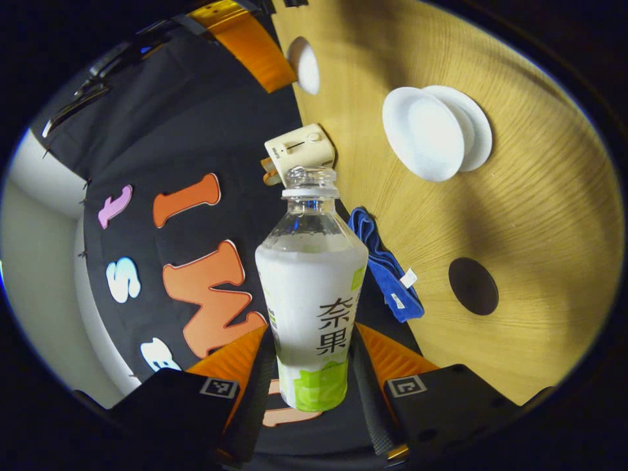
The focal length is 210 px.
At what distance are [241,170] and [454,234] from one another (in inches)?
25.78

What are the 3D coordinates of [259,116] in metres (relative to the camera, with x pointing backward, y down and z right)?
(-0.627, -0.490, -0.195)

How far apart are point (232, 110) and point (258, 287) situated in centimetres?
71.9

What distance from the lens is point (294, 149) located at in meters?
0.477

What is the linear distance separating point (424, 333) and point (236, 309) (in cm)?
51.7

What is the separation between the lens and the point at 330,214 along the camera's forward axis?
101 millimetres

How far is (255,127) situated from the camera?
633 millimetres

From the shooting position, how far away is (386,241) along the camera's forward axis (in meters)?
0.466

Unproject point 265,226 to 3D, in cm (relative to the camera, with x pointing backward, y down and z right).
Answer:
(-66.0, -3.5, -15.5)

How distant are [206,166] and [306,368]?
0.763 meters

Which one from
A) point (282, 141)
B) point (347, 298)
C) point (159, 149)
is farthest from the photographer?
point (159, 149)

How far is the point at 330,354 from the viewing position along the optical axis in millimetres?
100

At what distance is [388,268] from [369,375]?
416 millimetres

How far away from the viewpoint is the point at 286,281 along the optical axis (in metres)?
0.088

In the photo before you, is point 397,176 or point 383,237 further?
point 383,237

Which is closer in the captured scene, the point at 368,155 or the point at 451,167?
the point at 451,167

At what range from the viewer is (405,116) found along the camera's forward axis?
136 millimetres

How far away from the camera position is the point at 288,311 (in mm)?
93

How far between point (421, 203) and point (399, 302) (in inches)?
12.76

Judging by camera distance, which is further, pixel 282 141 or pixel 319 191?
pixel 282 141

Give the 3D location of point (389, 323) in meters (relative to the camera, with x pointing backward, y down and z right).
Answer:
(-0.522, 0.284, 0.217)

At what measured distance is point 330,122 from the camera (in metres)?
0.428

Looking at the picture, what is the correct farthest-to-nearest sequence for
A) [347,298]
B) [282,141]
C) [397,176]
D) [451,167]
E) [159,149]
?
[159,149]
[282,141]
[397,176]
[451,167]
[347,298]
